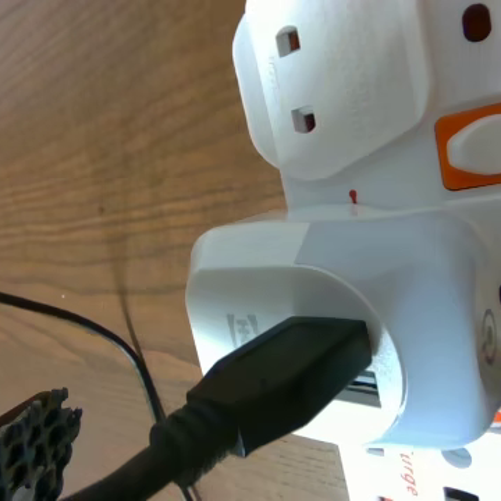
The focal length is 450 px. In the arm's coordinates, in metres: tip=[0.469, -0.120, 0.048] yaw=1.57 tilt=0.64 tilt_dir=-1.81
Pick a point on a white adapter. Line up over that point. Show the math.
White adapter: at (408, 95)
Where the gripper would land: (390, 316)
Gap right in the image ≈ 0.012 m
Gap up in the image ≈ 0.064 m
Image right, in the arm's axes = (cos(yaw), sin(yaw)) = (cos(1.57), sin(1.57)) = (0.001, 1.000)
Image up, in the arm's axes = (-sin(yaw), cos(yaw)) = (-1.000, 0.001)
Move = gap right × image right + gap up × image up = 0.012 × (0.001, 1.000) + 0.064 × (-1.000, 0.001) = (-0.064, 0.012) m
New position = tip + move = (0.469, -0.120) + (-0.064, 0.012) = (0.405, -0.108) m
Distance to move = √((-0.064)² + 0.012²) = 0.065 m
Already lined up (within 0.02 m)? 0.065 ≥ 0.02, so no
